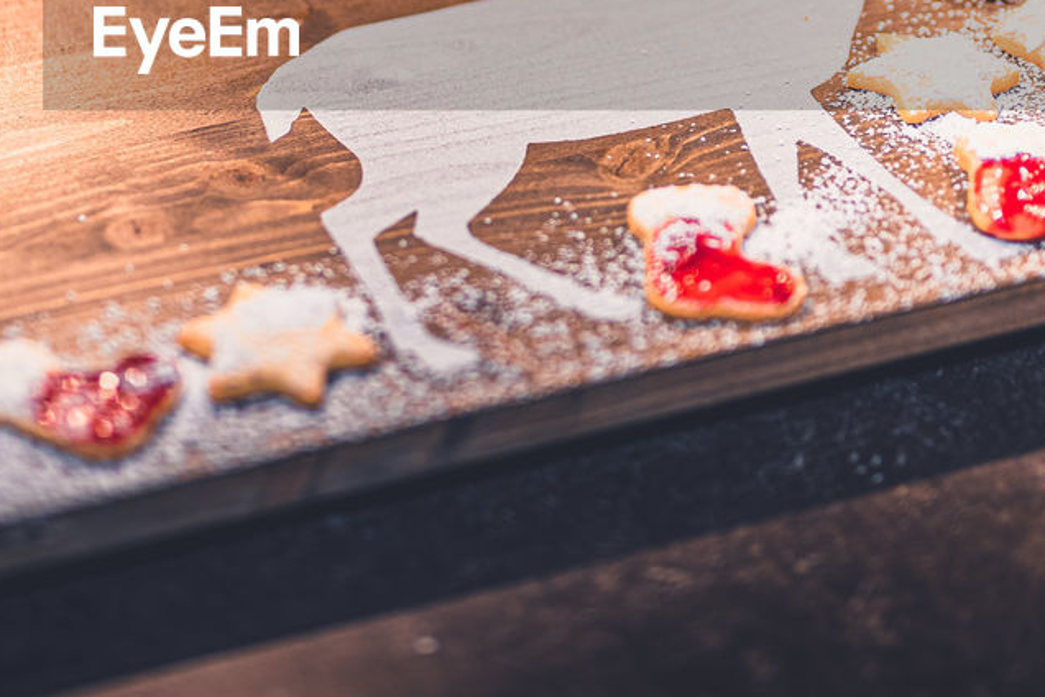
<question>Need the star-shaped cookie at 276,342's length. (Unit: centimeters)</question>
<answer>5.3 cm.</answer>
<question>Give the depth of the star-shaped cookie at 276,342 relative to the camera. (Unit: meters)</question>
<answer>0.592 m.</answer>
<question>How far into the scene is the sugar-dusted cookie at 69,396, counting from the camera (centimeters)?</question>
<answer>58.2 cm.</answer>
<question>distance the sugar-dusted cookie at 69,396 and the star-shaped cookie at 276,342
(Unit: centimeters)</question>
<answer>5.6 cm.</answer>
